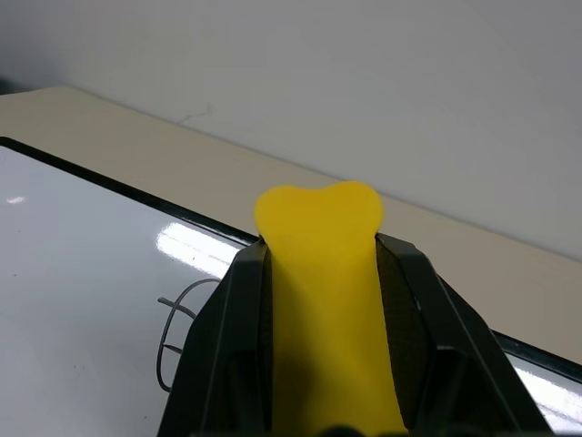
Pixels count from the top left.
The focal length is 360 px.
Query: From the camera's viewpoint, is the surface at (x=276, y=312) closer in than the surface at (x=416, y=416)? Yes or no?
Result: no
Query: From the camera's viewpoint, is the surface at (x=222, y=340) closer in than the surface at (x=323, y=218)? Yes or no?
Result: yes
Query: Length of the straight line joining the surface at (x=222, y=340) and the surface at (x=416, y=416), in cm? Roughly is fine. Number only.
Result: 4
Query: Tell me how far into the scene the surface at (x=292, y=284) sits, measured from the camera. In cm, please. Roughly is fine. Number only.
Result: 9
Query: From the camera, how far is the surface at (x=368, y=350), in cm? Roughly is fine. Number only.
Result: 8
